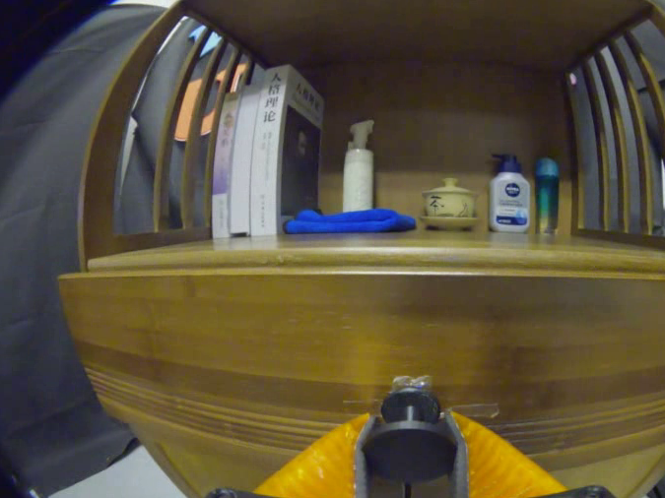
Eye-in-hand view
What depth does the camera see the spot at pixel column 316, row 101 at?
47.8 cm.
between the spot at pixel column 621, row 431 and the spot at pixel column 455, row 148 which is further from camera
The spot at pixel column 455, row 148.
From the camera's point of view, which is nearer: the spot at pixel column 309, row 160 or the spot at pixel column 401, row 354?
The spot at pixel column 401, row 354.
